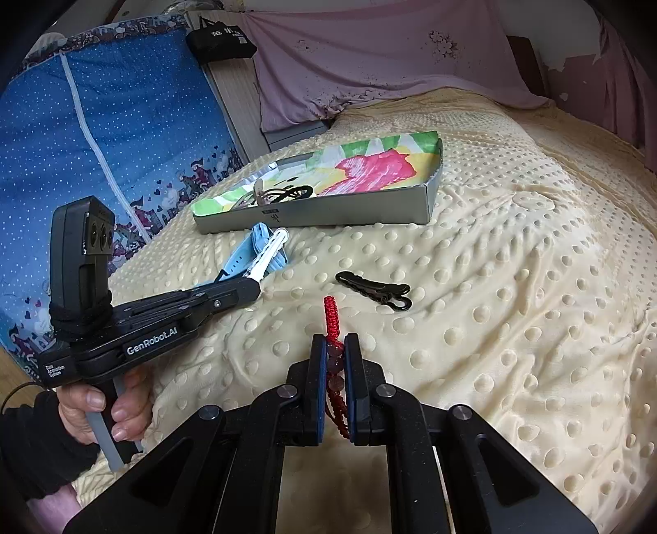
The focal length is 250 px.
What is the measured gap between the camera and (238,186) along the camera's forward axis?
0.438 metres

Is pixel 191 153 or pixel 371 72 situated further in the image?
pixel 371 72

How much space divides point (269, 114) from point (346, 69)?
576 millimetres

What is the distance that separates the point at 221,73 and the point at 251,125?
1.419 ft

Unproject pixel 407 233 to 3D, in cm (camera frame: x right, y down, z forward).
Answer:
(6.4, -3.6, 19.9)

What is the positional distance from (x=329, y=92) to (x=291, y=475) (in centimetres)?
163.1

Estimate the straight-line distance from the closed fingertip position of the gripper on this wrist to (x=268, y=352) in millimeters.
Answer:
40

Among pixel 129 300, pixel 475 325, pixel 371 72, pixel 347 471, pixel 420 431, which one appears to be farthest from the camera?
pixel 371 72

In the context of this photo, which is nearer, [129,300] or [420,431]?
[420,431]

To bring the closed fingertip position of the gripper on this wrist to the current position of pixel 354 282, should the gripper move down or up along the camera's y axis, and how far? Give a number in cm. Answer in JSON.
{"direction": "up", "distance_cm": 3.3}

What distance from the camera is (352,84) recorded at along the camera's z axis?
3.839 ft

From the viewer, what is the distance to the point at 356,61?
115.6 cm

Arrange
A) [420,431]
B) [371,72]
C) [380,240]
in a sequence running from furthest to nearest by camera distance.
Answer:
[371,72] > [380,240] > [420,431]

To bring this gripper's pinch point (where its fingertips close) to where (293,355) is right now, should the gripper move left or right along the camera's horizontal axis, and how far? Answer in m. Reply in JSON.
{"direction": "left", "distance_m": 0.021}

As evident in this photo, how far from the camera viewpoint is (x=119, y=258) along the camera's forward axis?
69.7 centimetres

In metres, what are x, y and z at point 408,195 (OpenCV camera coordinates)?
(0.064, -0.066, 0.192)

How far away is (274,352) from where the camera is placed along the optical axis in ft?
0.454

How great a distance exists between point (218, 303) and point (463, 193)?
0.840 ft

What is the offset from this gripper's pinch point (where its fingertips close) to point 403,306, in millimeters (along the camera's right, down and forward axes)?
(41, -19, 12)

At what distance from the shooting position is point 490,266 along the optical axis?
0.143 meters

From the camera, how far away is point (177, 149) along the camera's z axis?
88.2 cm

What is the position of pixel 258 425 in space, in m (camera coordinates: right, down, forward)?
(-0.021, 0.043, 0.061)

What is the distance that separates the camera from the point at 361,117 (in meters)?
1.089

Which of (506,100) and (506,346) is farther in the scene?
(506,100)

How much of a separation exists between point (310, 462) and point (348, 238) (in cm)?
17.2

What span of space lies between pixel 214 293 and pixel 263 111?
5.478 feet

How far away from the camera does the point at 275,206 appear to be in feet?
0.835
